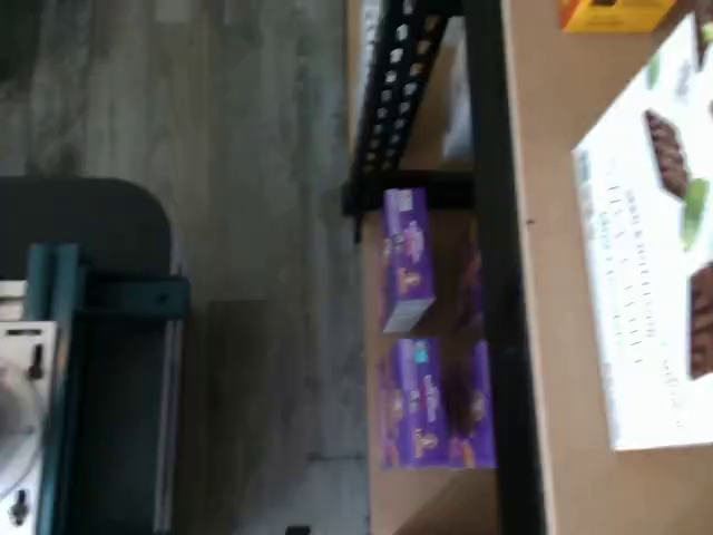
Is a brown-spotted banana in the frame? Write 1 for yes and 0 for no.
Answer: 0
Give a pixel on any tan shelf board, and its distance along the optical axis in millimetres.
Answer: (x=556, y=167), 329 millimetres
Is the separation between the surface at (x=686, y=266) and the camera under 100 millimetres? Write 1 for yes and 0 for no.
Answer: 0
